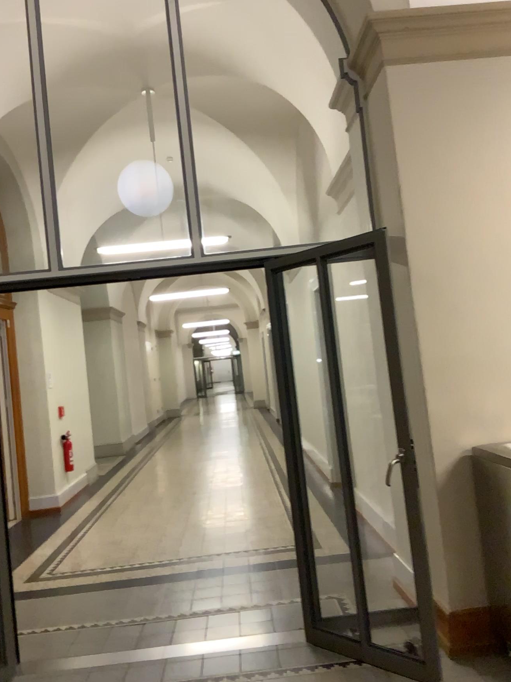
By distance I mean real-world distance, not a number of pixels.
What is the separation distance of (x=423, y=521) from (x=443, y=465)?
0.98ft

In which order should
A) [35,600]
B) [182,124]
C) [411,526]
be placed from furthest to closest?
[35,600] → [182,124] → [411,526]

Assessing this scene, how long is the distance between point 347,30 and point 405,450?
2.42 m

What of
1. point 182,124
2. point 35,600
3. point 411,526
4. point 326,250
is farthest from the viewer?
point 35,600

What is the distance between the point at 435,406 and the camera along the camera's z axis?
3.20 m

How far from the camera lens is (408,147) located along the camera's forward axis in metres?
3.26

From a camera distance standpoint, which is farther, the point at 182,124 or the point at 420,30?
the point at 182,124

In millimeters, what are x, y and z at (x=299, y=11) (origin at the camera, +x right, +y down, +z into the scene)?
(294, -2173, 4102)

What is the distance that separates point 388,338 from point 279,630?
6.09 ft

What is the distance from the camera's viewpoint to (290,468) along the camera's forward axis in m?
3.57

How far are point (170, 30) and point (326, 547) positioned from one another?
3.63 m

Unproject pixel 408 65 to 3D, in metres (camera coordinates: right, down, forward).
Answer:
(0.80, -1.44, 3.26)

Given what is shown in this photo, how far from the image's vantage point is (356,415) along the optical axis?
13.6 ft

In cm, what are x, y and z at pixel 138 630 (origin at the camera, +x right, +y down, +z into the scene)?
(-70, 173, 379)

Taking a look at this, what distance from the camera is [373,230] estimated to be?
3043mm

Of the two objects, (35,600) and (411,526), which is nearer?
(411,526)

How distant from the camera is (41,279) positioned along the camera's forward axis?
3633 millimetres

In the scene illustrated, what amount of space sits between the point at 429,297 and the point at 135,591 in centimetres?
288

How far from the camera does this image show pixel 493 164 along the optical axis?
327cm

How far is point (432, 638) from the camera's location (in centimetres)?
300

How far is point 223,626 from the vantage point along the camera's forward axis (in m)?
3.72

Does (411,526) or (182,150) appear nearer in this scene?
(411,526)

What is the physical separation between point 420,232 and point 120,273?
1.70 m
